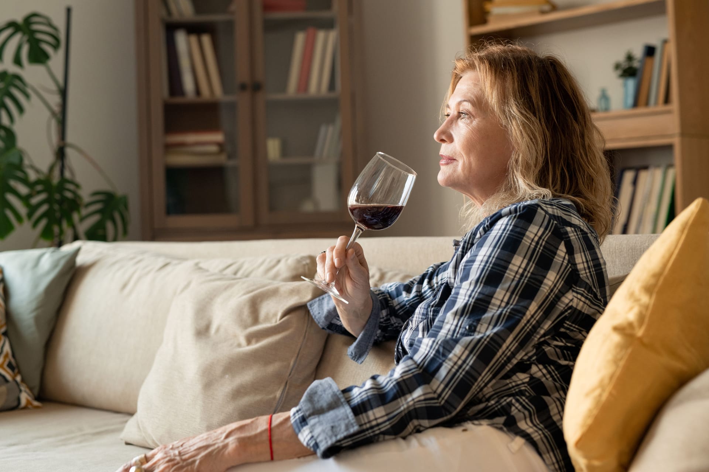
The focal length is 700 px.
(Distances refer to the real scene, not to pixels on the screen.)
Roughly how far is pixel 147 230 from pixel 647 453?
2.78 metres

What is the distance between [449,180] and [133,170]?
2745mm

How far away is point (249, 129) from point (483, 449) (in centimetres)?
248

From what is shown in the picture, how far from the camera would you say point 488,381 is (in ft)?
3.03

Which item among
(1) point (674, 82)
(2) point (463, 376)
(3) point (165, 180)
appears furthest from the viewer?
(3) point (165, 180)

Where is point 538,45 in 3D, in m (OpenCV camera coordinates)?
(0.80, -0.82, 3.03)

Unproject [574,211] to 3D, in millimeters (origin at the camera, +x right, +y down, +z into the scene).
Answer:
(327, -37, 1043)

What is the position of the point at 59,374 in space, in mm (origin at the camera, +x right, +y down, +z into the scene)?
(-777, 364, 1848)

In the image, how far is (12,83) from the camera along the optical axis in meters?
2.68

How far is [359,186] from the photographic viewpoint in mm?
1135

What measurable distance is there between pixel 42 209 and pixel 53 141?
1.05ft

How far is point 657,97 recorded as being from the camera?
2.61 m

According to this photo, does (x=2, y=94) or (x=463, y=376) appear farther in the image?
(x=2, y=94)

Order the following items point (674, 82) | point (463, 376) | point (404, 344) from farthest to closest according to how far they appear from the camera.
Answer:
1. point (674, 82)
2. point (404, 344)
3. point (463, 376)

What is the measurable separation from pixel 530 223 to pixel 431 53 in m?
2.62

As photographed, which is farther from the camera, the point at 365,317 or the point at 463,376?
the point at 365,317

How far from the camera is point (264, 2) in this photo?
3.18 metres

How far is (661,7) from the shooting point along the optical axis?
8.84ft

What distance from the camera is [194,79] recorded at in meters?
3.21

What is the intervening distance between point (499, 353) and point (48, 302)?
141 cm

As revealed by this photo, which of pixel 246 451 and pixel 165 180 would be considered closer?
pixel 246 451

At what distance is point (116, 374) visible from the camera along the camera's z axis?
5.67 ft

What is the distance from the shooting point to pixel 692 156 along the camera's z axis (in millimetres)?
2574
